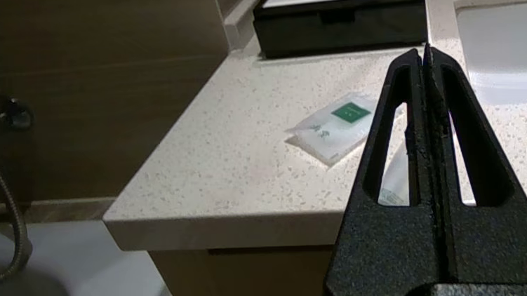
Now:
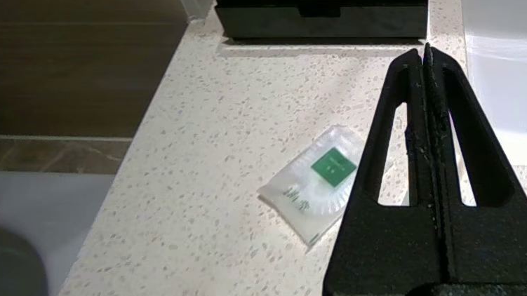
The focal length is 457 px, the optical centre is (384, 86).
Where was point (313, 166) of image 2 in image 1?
[332, 112]
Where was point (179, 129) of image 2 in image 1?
[219, 109]
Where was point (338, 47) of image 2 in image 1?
[354, 54]
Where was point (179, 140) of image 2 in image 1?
[218, 116]
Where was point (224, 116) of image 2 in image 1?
[257, 99]
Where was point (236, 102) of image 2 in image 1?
[268, 90]
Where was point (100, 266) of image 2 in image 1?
[143, 195]
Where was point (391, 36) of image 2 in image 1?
[398, 41]
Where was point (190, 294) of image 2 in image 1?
[222, 205]
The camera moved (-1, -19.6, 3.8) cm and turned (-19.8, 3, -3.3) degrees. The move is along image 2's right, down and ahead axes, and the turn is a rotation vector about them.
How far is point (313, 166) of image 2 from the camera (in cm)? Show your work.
In image 1: (332, 112)
Lens distortion: small
Without the rotation = (332, 112) rotated by (19.8, -3, 3.3) degrees = (308, -54)
Shift in y = -54 - 166 = -220 px
Pixels from centre = -54 - 86 = -140 px
Depth = (focal length * move down - pixels from centre * move ahead) / shift = (457 * (-19.6) - (-140) * 3.8) / (-220) = (-8957.2 - (-532)) / (-220) = -8425.2 / (-220) = 38.3 cm
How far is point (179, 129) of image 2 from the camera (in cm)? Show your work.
In image 1: (219, 109)
Lens distortion: small
Without the rotation = (219, 109) rotated by (19.8, -3, 3.3) degrees = (186, -65)
Shift in y = -65 - 129 = -194 px
Pixels from centre = -65 - 86 = -151 px
Depth = (focal length * move down - pixels from centre * move ahead) / shift = (457 * (-19.6) - (-151) * 3.8) / (-194) = (-8957.2 - (-573.8)) / (-194) = -8383.4 / (-194) = 43.2 cm
